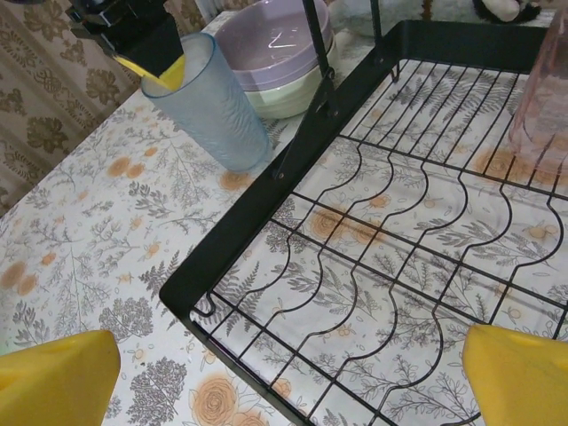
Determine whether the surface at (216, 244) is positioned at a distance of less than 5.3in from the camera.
no
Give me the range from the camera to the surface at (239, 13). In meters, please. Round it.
0.46m, roughly.
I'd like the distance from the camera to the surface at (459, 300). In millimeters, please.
Estimated at 277mm.
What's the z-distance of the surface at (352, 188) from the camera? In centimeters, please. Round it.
I'd say 37cm.
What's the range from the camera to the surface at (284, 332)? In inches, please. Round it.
I'd say 12in.
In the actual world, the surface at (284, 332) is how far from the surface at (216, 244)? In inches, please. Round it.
Roughly 4in in a straight line.
